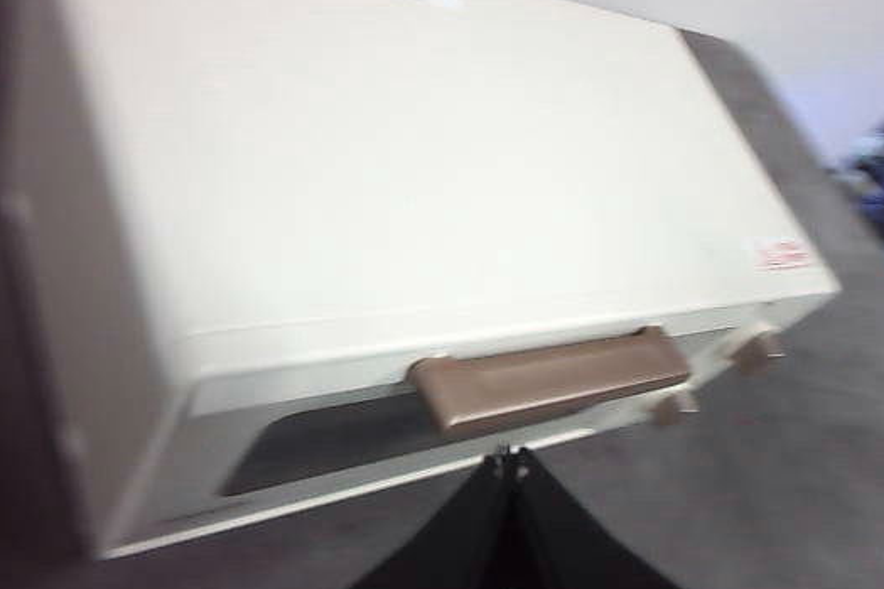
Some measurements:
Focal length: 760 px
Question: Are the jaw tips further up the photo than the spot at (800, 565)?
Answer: yes

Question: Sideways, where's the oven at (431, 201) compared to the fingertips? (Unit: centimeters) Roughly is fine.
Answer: 3 centimeters left

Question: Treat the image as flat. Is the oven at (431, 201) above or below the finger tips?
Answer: above

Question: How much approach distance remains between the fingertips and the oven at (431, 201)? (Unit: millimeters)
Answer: 188 millimeters

